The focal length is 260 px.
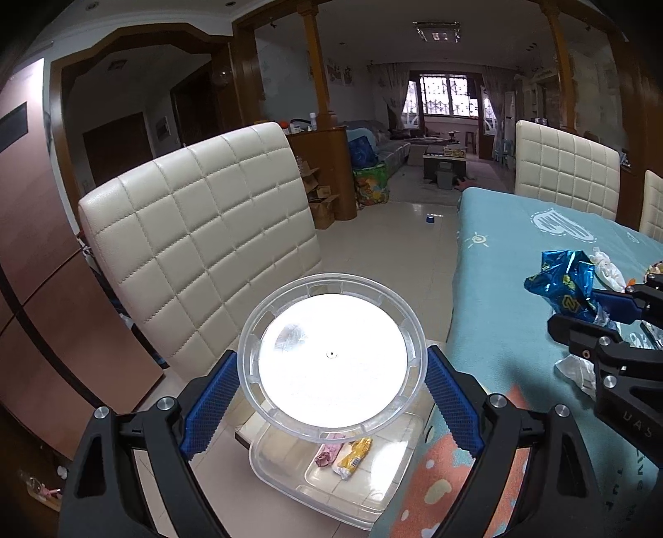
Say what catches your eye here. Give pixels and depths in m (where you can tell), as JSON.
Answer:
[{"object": "clear plastic bin", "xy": [332, 476]}, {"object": "cream quilted chair", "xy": [199, 240], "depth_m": 0.335}, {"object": "round clear plastic lid", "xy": [332, 356]}]

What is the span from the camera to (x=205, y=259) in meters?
0.347

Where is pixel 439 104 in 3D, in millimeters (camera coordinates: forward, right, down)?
(4298, 2395, -3948)

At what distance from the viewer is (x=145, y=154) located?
2.733 meters

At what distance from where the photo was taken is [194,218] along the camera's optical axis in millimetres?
323

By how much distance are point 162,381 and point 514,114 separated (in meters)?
6.419

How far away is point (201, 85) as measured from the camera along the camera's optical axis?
209.5 centimetres

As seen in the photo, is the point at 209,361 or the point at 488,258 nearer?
the point at 488,258

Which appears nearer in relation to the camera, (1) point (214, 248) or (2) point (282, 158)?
(1) point (214, 248)

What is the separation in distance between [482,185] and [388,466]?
3.605 meters

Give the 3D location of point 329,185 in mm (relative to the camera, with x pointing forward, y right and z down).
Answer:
(2211, -22, -877)

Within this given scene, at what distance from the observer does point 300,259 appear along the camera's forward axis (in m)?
0.524

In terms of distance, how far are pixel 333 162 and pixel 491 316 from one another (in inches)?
84.27

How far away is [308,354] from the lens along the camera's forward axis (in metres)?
0.122

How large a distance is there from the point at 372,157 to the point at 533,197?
230.0 centimetres

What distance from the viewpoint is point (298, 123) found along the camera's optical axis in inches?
84.49

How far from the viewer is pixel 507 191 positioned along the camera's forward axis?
2.694 meters

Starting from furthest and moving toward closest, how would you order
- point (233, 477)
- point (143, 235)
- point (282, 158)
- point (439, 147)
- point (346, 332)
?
point (439, 147) > point (233, 477) > point (282, 158) > point (143, 235) > point (346, 332)
